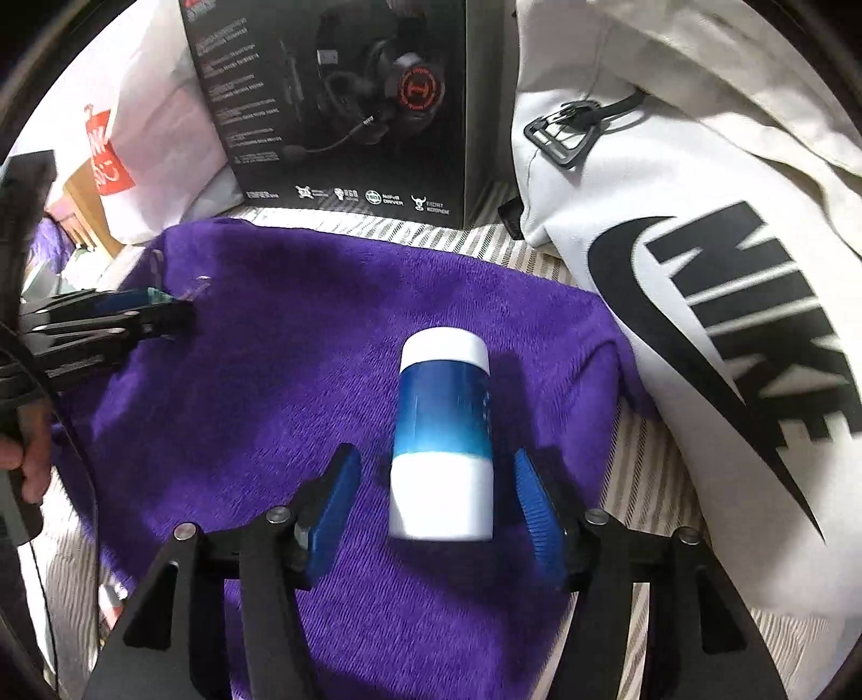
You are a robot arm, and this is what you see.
Looking at the blue-and-white canister, how wide is it? Answer in a sentence. -> The physical width of the blue-and-white canister comes out to 3 cm.
What's the 3D distance the blue-and-white canister @ <441, 489> to the towel @ <214, 421>? Answer in a sentence. -> From the blue-and-white canister @ <441, 489> to the towel @ <214, 421> it is 13 cm.
So which is further, the white cap @ <432, 343> or the towel @ <214, 421>? Answer in a sentence. -> Given the white cap @ <432, 343> and the towel @ <214, 421>, the farther one from the lens is the towel.
